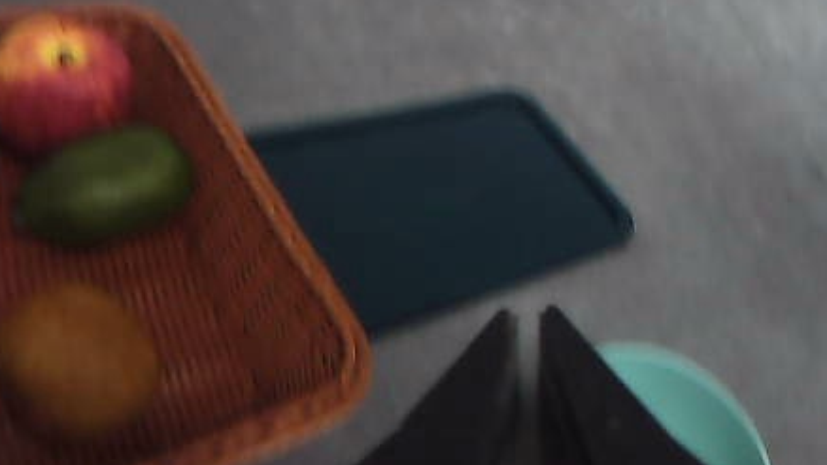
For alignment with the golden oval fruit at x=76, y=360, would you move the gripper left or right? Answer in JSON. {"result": "left"}
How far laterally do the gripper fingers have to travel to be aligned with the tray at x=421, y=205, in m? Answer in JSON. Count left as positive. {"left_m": 0.071}
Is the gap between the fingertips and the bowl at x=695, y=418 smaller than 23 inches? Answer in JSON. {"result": true}
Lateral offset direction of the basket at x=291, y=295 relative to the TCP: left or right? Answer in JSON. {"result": "left"}
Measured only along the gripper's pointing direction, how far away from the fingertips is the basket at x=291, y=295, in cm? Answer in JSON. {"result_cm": 25.3}
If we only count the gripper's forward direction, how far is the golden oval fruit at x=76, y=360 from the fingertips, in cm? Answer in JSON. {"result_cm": 19.0}
